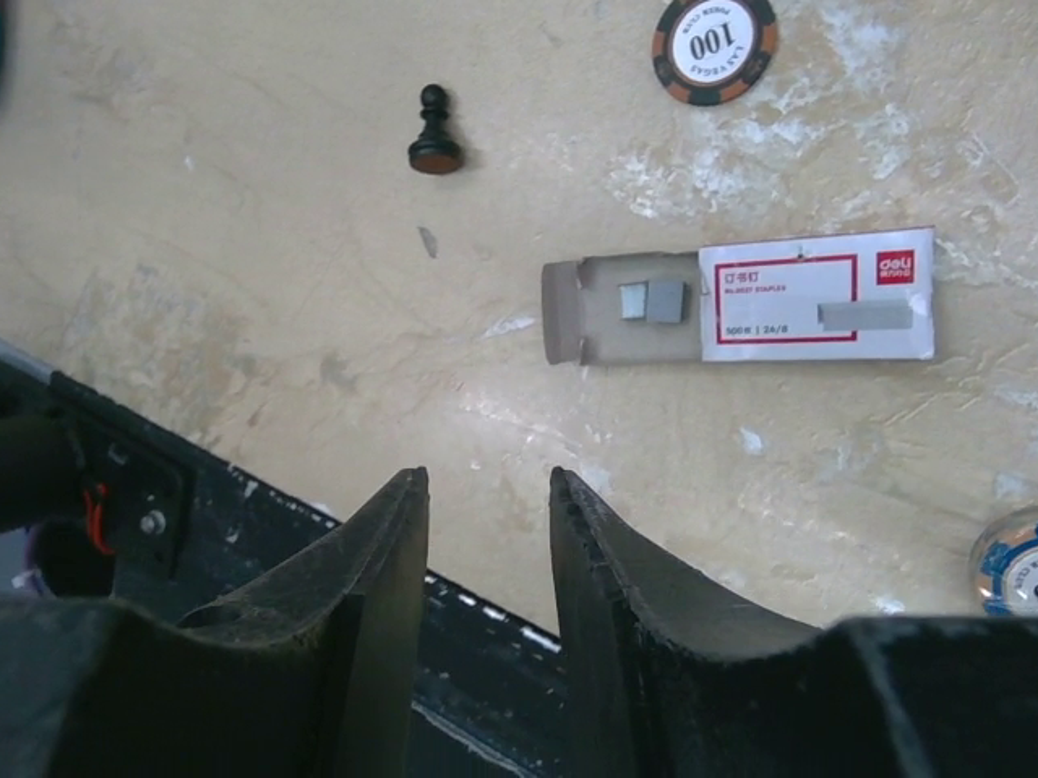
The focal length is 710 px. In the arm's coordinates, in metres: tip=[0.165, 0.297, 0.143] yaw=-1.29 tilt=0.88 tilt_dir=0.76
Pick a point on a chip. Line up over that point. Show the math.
Chip: pixel (714, 44)
Where the gripper would land: (655, 450)
Gap right in the image ≈ 0.022 m
Gap up in the image ≈ 0.138 m
Image right, in the arm's axes = (cos(yaw), sin(yaw)) = (cos(-1.29), sin(-1.29)) = (0.277, -0.961)
Image up, in the arm's axes = (-sin(yaw), cos(yaw)) = (0.961, 0.277)
Move = gap right × image right + gap up × image up = 0.022 × (0.277, -0.961) + 0.138 × (0.961, 0.277) = (0.139, 0.017) m
Target = tip + move = (0.165, 0.297) + (0.139, 0.017) = (0.304, 0.314) m
Distance to move = √(0.139² + 0.017²) = 0.140 m
Lined up before the move (within 0.02 m)? 0.140 ≥ 0.02, so no
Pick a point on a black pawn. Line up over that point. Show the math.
Black pawn: pixel (437, 154)
Where the gripper would land: (655, 450)
Gap right in the image ≈ -0.077 m
Gap up in the image ≈ 0.112 m
Image right, in the arm's axes = (cos(yaw), sin(yaw)) = (cos(-1.29), sin(-1.29)) = (0.277, -0.961)
Image up, in the arm's axes = (-sin(yaw), cos(yaw)) = (0.961, 0.277)
Move = gap right × image right + gap up × image up = -0.077 × (0.277, -0.961) + 0.112 × (0.961, 0.277) = (0.086, 0.105) m
Target = tip + move = (0.165, 0.297) + (0.086, 0.105) = (0.251, 0.402) m
Distance to move = √(0.086² + 0.105²) = 0.136 m
Lined up before the move (within 0.02 m)? 0.136 ≥ 0.02, so no
